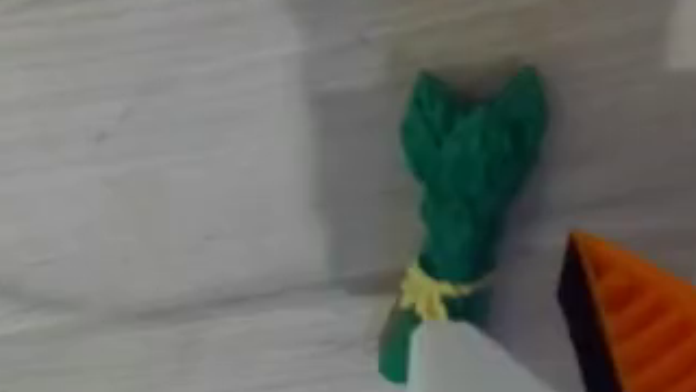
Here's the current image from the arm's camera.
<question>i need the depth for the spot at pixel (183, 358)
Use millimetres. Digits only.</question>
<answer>249</answer>
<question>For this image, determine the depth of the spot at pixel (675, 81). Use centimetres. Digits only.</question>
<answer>20.3</answer>
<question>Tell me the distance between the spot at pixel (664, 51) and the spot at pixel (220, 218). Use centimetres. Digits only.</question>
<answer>12.6</answer>
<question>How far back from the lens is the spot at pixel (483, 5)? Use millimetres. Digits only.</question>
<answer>197</answer>
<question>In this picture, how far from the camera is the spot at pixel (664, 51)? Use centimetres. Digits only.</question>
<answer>20.0</answer>
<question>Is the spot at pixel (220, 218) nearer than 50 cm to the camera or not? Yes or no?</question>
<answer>yes</answer>
